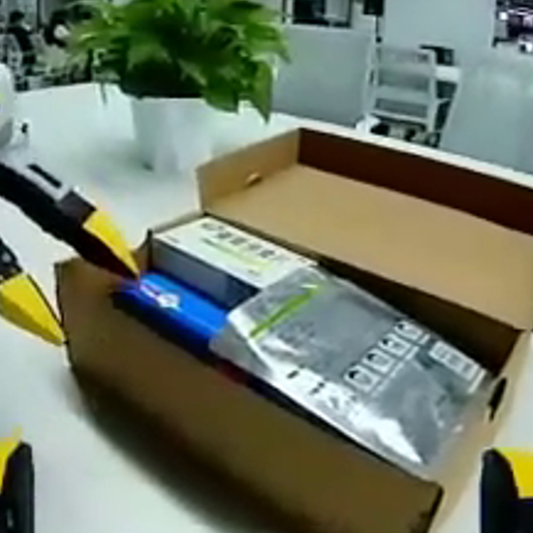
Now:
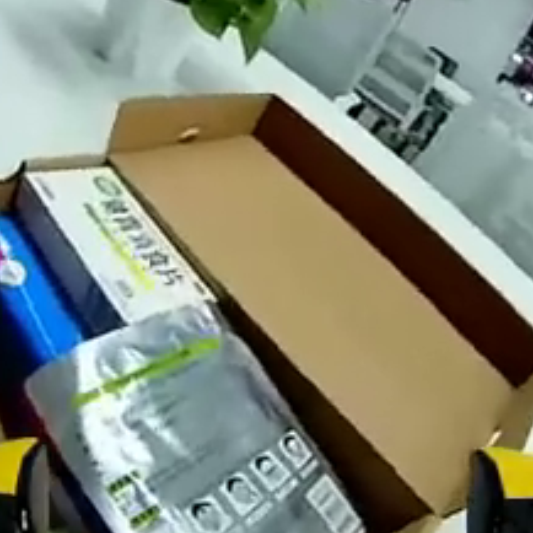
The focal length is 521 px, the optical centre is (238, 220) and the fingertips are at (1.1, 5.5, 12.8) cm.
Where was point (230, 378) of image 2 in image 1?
[344, 301]
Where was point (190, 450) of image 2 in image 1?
[334, 345]
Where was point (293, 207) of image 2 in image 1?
[351, 196]
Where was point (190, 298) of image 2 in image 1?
[298, 266]
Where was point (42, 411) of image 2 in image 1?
[226, 355]
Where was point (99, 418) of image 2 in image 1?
[264, 343]
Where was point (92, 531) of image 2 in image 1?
[285, 404]
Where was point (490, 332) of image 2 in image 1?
[530, 217]
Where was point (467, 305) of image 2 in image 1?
[505, 206]
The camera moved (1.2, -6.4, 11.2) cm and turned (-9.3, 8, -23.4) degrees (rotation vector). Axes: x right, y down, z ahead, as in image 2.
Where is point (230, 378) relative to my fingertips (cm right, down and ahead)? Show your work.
Same point in image 1: (344, 301)
Lens distortion: small
With the camera's turn undone = (344, 301) rotated by (9.3, -8, 23.4) degrees = (248, 237)
Parallax in y = 237 - 378 = -141 px
Pixels from centre = 237 - 220 = 17 px
Depth = (focal length * move down - pixels from centre * move ahead) / parallax = (521 * (-6.4) - 17 * 11.2) / (-141) = (-3334.4 - 190.4) / (-141) = -3524.8 / (-141) = 25.0 cm
Right of the camera ≈ -0.4 cm
Down from the camera ≈ 7.8 cm
Offset = (right, down, depth) - fingertips = (-0.4, 7.8, 25.0) - (1.1, 5.5, 12.8) = (-1.5, 2.3, 12.2) cm
Is that point where the fingertips would close? no
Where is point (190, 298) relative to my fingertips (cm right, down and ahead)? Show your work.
Same point in image 1: (298, 266)
Lens distortion: small
With the camera's turn undone = (298, 266) rotated by (9.3, -8, 23.4) degrees = (221, 189)
Parallax in y = 189 - 298 = -109 px
Pixels from centre = 189 - 220 = -31 px
Depth = (focal length * move down - pixels from centre * move ahead) / parallax = (521 * (-6.4) - (-31) * 11.2) / (-109) = (-3334.4 - (-347.2)) / (-109) = -2987.2 / (-109) = 27.4 cm
Right of the camera = (x - centre x) * depth / focal length = (190 - 238) * 27.4 / 521 = -2.5 cm
Down from the camera = (y - centre y) * depth / focal length = (298 - 220) * 27.4 / 521 = 4.1 cm
Offset = (right, down, depth) - fingertips = (-2.5, 4.1, 27.4) - (1.1, 5.5, 12.8) = (-3.6, -1.4, 14.6) cm
Is that point where the fingertips would close? no
